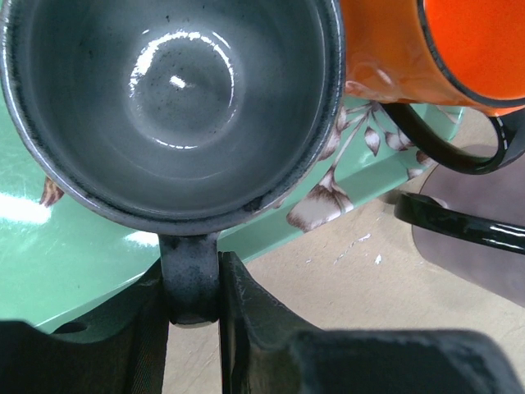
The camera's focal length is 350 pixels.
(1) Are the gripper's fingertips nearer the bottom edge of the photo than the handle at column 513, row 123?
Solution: yes
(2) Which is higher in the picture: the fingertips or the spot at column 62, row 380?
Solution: the fingertips
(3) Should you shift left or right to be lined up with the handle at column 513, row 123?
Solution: right
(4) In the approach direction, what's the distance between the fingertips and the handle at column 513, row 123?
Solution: approx. 28 mm
